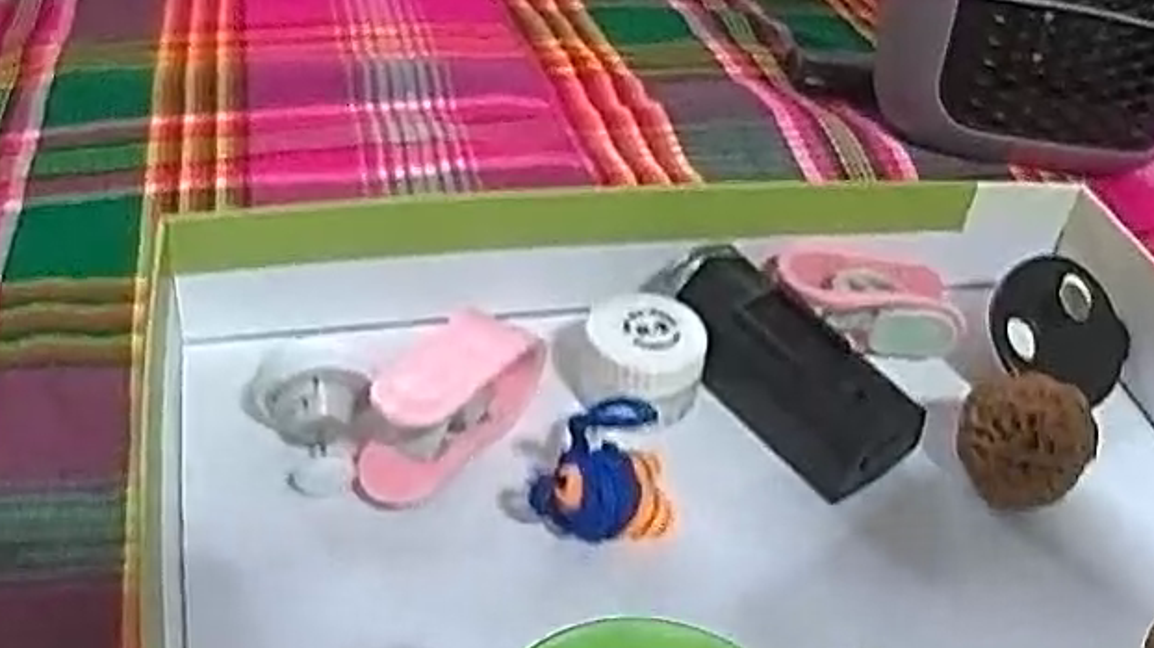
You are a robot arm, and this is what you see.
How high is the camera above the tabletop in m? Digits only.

0.174

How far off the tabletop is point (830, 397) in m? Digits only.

0.021

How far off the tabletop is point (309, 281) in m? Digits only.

0.017

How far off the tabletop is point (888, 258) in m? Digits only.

0.019

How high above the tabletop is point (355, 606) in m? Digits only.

0.000

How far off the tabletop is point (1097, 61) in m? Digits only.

0.050

